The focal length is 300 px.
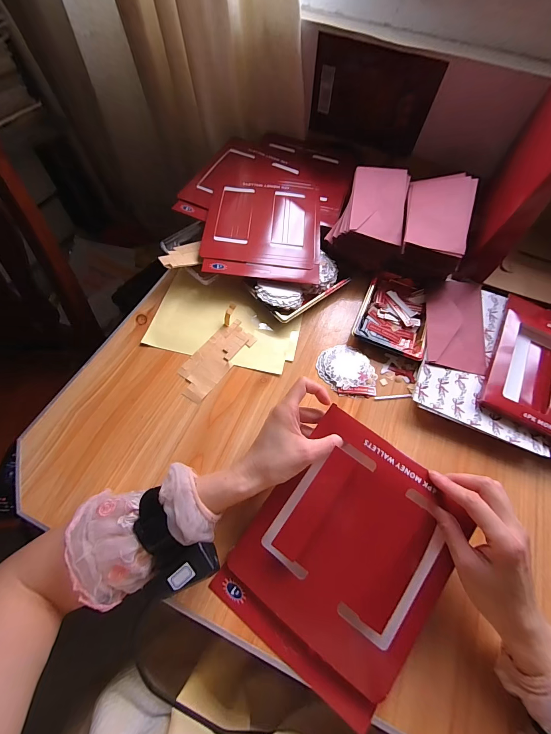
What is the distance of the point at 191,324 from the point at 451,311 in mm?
423

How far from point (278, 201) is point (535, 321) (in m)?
0.50

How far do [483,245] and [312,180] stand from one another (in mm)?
339

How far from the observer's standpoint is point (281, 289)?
51.0 centimetres

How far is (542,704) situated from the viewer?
25.6 centimetres

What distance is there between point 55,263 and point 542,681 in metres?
0.87

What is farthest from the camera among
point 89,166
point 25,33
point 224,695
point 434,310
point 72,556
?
point 89,166

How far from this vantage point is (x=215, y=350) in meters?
0.47

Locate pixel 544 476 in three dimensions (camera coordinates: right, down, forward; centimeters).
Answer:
(36.5, 14.9, 41.3)

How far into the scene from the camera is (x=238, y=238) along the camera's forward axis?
534mm

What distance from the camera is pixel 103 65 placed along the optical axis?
2.266ft

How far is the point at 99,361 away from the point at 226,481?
0.28 metres

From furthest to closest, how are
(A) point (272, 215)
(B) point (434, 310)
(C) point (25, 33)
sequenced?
(C) point (25, 33), (A) point (272, 215), (B) point (434, 310)

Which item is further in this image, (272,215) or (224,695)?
(272,215)

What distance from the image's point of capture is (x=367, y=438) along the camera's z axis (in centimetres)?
34.8

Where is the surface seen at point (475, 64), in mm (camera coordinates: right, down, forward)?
(339, -513, 515)

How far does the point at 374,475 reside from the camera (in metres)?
0.33

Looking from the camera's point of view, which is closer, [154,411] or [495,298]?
[154,411]

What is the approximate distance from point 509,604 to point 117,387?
50.3cm

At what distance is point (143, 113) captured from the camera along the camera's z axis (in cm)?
78.1

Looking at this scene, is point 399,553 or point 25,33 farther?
point 25,33

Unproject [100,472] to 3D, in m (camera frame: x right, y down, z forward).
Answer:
(-0.219, 0.132, 0.380)

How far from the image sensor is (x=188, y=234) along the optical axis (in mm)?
548
